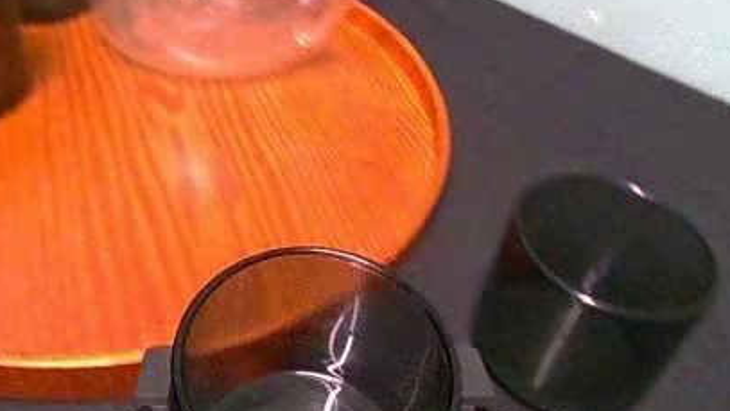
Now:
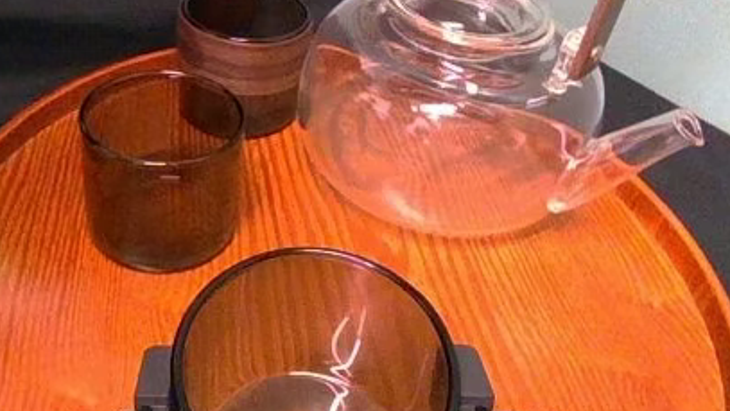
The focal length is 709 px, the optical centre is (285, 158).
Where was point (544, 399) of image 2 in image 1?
[292, 180]
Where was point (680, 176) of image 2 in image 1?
[431, 23]
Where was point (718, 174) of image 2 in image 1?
[463, 19]
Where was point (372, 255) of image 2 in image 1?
[155, 99]
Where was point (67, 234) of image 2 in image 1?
out of view
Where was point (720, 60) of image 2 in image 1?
out of view
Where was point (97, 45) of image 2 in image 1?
out of view
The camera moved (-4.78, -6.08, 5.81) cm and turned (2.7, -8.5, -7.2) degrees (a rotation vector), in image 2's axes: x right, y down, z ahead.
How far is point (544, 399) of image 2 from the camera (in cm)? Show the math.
Match in image 1: (292, 180)
Lens distortion: small
With the camera's turn undone = (292, 180) rotated by (-2.7, 8.5, 7.2) degrees = (393, 221)
Parallax in y = 221 - 399 = -178 px
Pixels from centre = 221 - 158 = 63 px
Depth = (focal length * move down - pixels from centre * move ahead) / parallax = (709 * (-6.08) - 63 * 5.81) / (-178) = (-4310.72 - 366.03) / (-178) = -4676.75 / (-178) = 26.3 cm
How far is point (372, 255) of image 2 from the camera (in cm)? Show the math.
Match in image 1: (155, 99)
Lens distortion: small
With the camera's turn undone = (155, 99) rotated by (-2.7, 8.5, 7.2) degrees = (268, 124)
Parallax in y = 124 - 255 = -131 px
Pixels from centre = 124 - 158 = -34 px
Depth = (focal length * move down - pixels from centre * move ahead) / parallax = (709 * (-6.08) - (-34) * 5.81) / (-131) = (-4310.72 - (-197.54)) / (-131) = -4113.18 / (-131) = 31.4 cm
